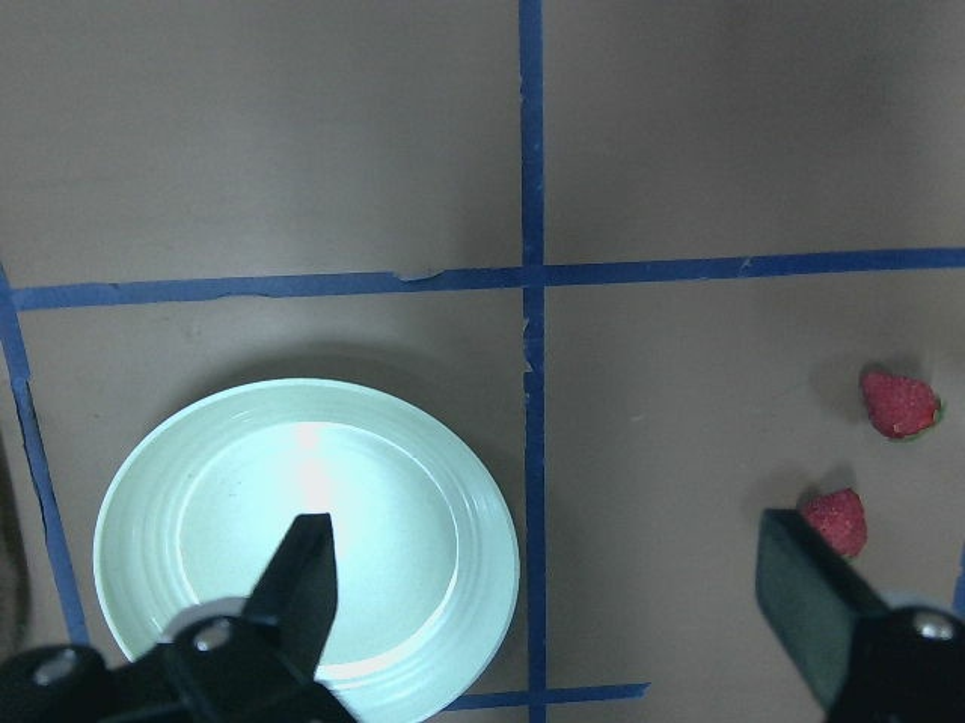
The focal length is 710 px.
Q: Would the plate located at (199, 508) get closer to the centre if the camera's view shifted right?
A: no
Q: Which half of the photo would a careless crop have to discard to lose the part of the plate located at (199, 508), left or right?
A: left
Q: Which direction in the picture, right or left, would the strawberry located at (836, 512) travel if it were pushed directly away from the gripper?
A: right
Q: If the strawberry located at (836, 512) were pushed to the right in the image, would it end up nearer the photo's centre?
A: no
